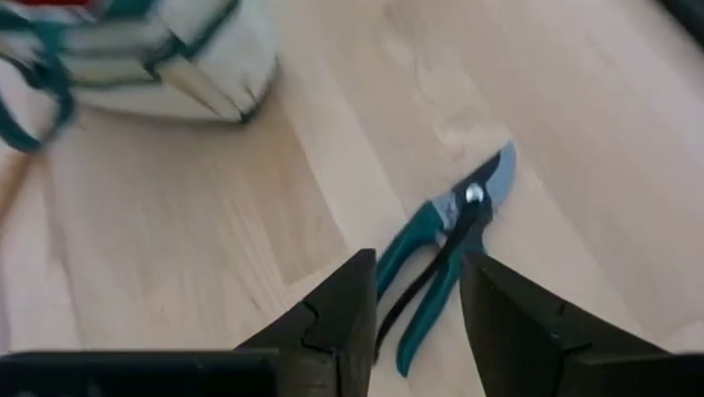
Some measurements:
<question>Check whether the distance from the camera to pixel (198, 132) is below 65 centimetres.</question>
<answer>yep</answer>
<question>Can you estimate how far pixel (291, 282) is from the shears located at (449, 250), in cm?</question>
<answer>~10.6 centimetres</answer>
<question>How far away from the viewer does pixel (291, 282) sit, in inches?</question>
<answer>~11.1 inches</answer>
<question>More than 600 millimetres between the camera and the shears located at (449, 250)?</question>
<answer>nope</answer>
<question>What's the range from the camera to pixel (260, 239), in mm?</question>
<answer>~296 millimetres</answer>
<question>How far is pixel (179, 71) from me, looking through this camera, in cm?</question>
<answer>~25.0 centimetres</answer>
